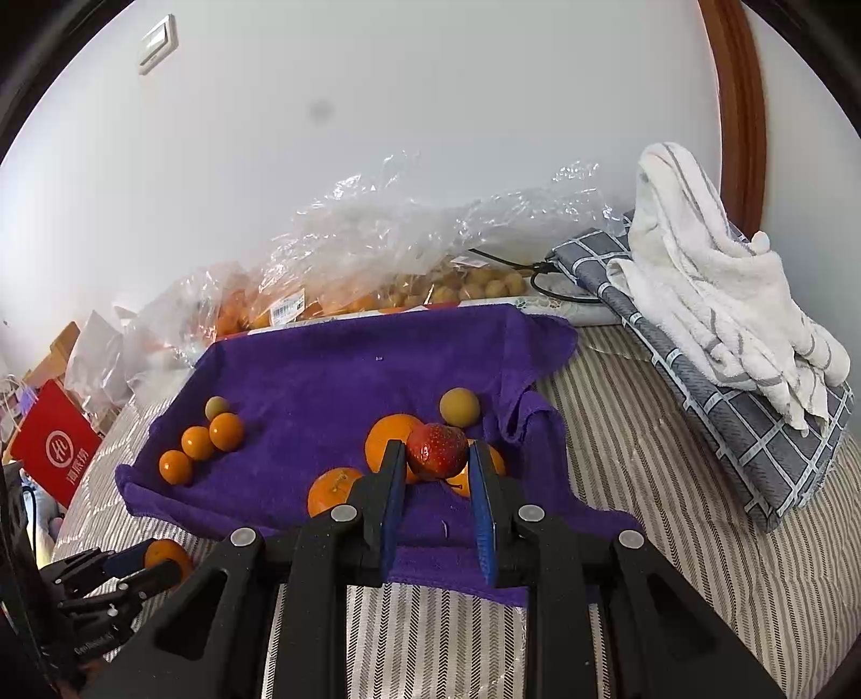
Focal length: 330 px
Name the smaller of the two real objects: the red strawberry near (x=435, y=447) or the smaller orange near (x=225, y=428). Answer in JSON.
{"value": "red strawberry"}
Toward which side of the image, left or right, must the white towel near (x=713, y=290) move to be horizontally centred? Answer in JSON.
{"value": "left"}
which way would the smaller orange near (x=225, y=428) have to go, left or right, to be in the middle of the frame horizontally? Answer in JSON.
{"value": "right"}
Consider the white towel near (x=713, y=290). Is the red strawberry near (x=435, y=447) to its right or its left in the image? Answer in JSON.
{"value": "left"}
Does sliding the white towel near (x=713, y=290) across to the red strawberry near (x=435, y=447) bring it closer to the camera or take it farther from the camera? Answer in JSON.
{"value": "closer"}
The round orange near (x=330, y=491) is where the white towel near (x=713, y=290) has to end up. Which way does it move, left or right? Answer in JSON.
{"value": "left"}
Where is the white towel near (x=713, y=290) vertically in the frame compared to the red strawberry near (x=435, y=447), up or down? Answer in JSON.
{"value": "up"}
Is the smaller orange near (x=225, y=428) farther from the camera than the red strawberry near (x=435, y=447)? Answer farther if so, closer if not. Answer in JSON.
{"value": "farther"}
